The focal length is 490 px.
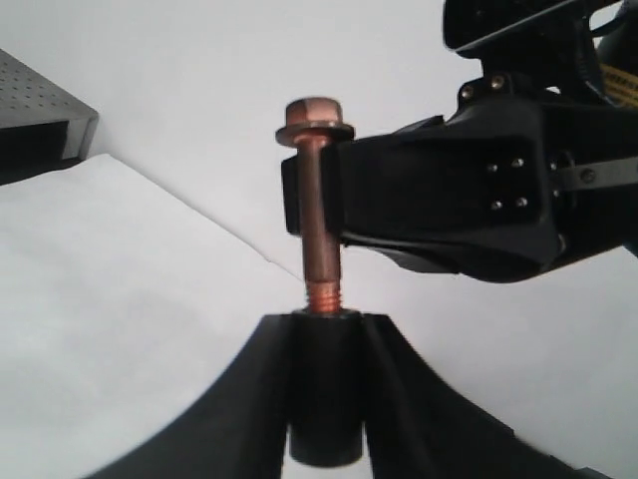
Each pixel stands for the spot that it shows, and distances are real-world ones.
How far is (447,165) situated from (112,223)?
24.46 inches

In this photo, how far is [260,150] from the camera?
736 mm

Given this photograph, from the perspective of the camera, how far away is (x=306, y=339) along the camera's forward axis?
0.107 m

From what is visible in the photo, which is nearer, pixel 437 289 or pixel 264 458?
pixel 264 458

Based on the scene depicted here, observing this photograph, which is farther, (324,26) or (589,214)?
(324,26)

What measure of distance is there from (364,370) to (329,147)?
2.02 inches

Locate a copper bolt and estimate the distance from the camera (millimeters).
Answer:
(321,264), 113 millimeters

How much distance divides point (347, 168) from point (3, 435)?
40.6cm

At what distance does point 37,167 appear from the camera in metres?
0.717

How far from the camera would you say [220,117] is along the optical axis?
0.739m

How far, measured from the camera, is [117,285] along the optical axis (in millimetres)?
576

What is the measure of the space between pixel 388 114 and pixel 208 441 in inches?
24.67

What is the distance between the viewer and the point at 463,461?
0.062 m

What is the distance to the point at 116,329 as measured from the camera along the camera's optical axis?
1.711 feet

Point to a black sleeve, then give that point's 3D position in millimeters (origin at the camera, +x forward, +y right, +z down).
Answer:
[323, 409], at (103, 1, 40)

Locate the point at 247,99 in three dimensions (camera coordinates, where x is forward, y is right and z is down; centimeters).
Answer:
(71.6, -10.5, -17.3)

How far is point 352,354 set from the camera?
107mm

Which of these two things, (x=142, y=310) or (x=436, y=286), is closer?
(x=142, y=310)

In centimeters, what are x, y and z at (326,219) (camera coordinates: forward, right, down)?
(11.5, 0.2, 0.0)
